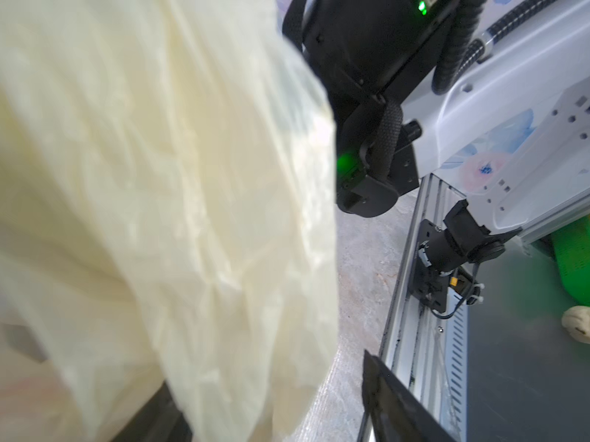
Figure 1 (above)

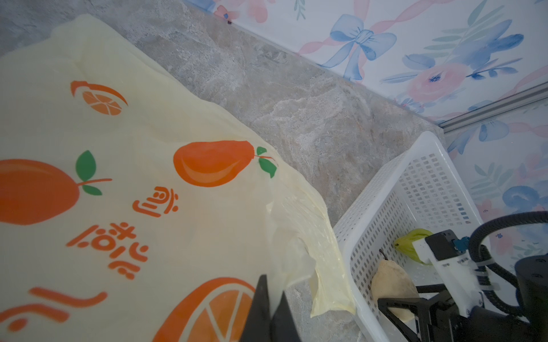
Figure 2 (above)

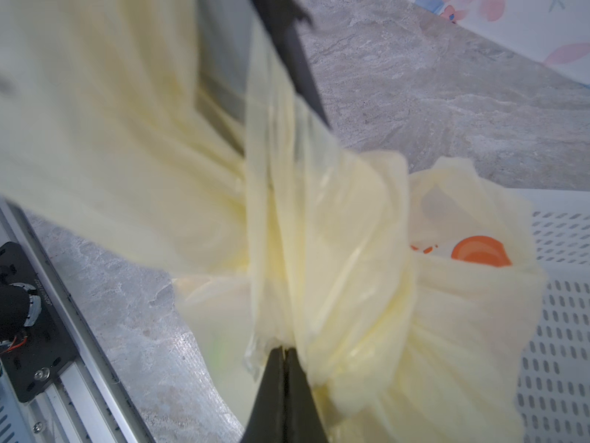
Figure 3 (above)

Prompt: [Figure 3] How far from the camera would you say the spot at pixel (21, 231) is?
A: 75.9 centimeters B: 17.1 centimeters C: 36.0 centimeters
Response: C

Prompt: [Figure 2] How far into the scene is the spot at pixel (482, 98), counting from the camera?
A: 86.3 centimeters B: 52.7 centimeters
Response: B

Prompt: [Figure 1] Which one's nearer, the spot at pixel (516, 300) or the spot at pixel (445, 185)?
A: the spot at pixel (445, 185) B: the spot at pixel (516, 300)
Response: B

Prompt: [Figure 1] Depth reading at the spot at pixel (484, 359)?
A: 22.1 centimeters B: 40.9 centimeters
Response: B

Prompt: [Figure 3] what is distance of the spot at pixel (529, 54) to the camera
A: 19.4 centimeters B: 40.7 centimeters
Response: B

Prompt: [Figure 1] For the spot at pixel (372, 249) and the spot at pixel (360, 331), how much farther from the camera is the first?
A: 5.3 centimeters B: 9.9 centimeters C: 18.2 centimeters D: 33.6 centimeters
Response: B

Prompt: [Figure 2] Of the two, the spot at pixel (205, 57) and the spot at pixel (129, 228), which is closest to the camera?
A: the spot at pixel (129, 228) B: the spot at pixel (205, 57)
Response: A

